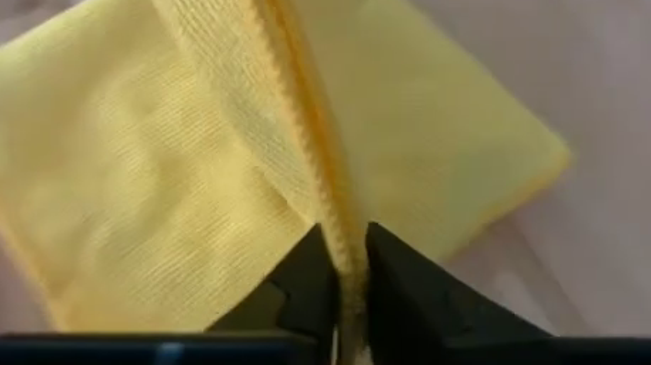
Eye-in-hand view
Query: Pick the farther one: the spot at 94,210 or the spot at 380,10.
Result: The spot at 380,10 is the farther one.
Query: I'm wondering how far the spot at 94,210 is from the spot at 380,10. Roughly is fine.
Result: It's about 5 in.
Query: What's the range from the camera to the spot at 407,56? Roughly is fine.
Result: The spot at 407,56 sits about 7 in away.
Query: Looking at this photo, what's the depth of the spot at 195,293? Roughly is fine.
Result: I'd estimate 5 in.
